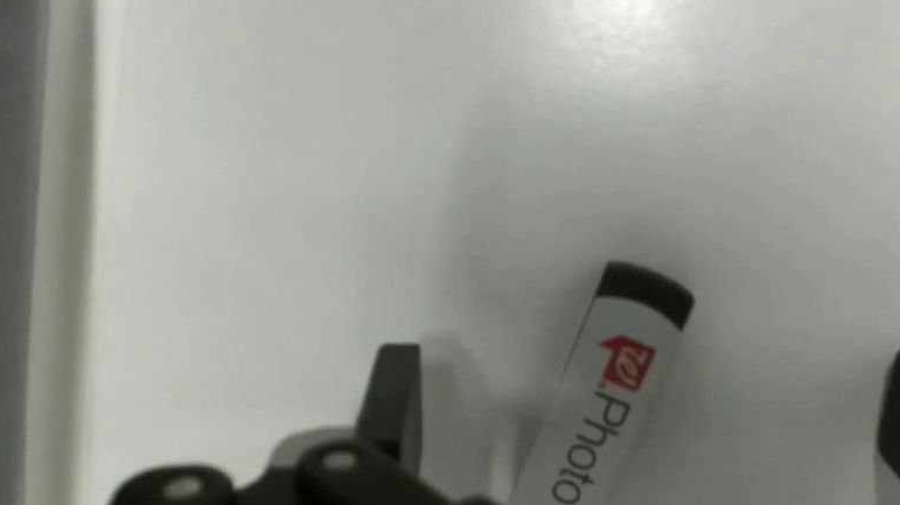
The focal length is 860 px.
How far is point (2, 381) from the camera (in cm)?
19.7
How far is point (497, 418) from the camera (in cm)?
18.5
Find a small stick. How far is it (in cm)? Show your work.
Location: (600, 395)
Edges: (557, 387), (645, 423)
Size in pixels = sqrt((645 - 557)^2 + (423 - 387)^2) = 95 px
Real size: about 1.8 cm
Depth = focal length * real size / size in pixels = 860 * 1.8 / 95 = 16.3 cm
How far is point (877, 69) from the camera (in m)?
0.158
